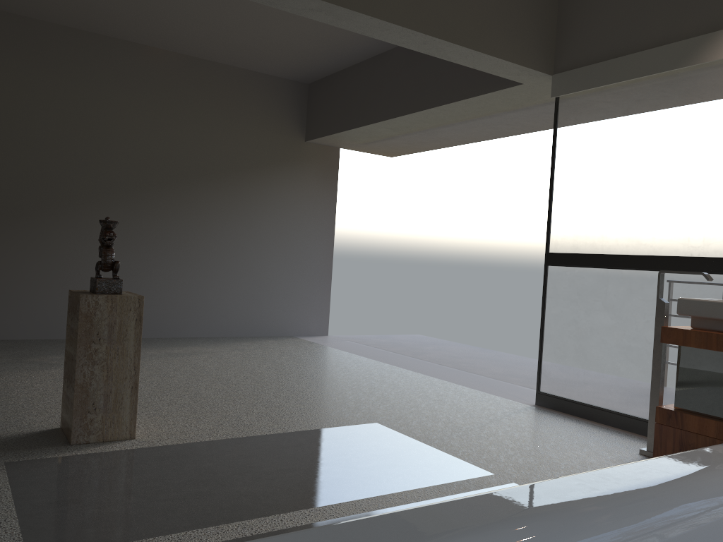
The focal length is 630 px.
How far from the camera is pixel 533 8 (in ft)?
13.9

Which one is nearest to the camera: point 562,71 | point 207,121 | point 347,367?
point 562,71

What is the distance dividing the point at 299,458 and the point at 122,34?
493cm

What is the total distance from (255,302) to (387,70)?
2.94m

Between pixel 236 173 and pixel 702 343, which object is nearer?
pixel 702 343

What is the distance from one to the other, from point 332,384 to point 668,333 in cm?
242

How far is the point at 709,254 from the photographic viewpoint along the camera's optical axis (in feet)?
18.6

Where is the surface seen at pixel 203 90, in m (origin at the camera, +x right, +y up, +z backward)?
(-1.70, 1.87, -6.74)

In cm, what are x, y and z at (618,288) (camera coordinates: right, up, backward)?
(264, -25, -643)

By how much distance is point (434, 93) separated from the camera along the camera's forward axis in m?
5.45

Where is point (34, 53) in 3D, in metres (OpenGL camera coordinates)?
(-3.05, 1.97, -5.84)

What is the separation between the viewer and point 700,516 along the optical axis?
1.28 m

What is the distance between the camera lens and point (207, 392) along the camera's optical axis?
13.7ft

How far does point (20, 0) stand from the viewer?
5.41m

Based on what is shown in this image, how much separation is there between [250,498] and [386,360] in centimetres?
367

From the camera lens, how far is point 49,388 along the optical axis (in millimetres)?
3983

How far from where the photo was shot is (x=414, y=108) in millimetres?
5676

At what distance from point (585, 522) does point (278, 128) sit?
6.58 metres

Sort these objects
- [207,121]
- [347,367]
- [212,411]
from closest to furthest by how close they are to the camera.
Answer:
[212,411], [347,367], [207,121]

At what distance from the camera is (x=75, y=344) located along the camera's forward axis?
2.92 meters

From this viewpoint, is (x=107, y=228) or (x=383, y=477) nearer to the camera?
(x=383, y=477)

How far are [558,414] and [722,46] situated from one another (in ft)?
7.89

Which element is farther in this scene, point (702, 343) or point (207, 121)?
point (207, 121)
